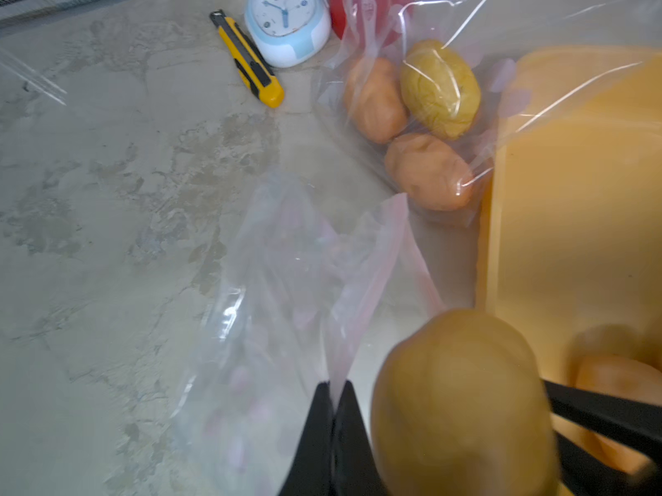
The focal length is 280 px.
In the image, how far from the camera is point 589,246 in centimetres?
28.0

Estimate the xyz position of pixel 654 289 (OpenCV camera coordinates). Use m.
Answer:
(0.315, 0.038, 0.267)

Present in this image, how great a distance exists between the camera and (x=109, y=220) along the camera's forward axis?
1.142ft

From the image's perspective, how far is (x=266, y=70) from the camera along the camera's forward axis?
34.1cm

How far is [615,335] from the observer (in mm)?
265

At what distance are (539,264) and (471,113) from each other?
0.162 m

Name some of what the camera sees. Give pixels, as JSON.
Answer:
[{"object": "clear zipper bag", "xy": [293, 257]}]

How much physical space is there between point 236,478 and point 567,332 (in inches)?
14.02

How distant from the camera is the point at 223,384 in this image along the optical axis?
30.2 cm

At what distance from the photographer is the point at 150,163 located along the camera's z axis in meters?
0.355

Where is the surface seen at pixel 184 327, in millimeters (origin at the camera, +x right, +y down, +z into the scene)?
(-165, 83, 317)

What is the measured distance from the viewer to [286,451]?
0.281 m

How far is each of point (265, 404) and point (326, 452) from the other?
256mm

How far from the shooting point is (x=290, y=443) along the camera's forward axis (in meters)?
0.281

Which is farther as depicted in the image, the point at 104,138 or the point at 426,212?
the point at 104,138

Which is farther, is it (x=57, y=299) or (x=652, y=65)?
(x=57, y=299)

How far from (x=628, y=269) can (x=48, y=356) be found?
63.5 cm

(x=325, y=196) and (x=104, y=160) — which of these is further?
(x=104, y=160)
